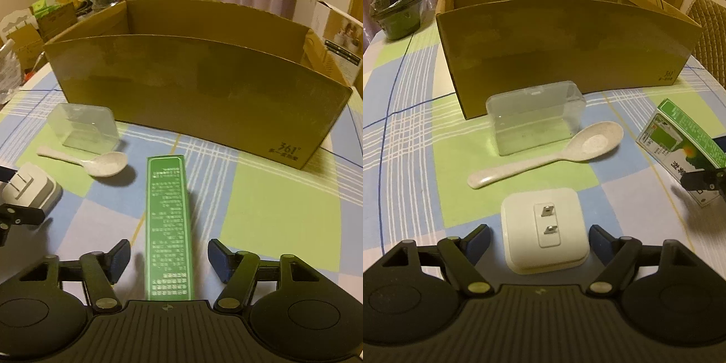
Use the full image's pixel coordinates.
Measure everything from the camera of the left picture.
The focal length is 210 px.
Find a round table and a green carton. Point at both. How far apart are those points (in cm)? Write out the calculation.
Round table: pixel (279, 201), depth ~ 20.2 cm
Green carton: pixel (167, 223), depth ~ 12.5 cm
Gap across the image ~ 12.2 cm
Depth gap = 20.2 - 12.5 = 7.7 cm
Total distance = sqrt(gap across the image**2 + depth gap**2) = sqrt(12.2**2 + 7.7**2) = 14.4 cm
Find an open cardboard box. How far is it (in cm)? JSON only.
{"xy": [195, 92], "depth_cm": 18.7}
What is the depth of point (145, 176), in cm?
22.7
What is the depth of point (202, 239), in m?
0.190
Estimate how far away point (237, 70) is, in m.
0.148
